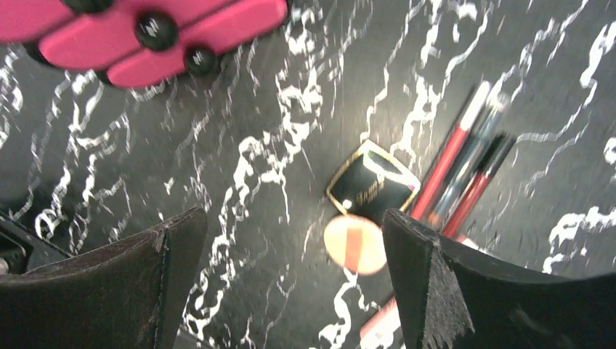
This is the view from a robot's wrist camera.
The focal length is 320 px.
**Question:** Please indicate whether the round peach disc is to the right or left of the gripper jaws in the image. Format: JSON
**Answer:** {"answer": "right"}

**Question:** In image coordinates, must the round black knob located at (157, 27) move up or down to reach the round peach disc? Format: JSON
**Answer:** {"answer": "down"}

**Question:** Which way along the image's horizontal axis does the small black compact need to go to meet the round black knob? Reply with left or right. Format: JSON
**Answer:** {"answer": "left"}

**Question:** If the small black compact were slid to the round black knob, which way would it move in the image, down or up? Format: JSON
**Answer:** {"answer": "up"}

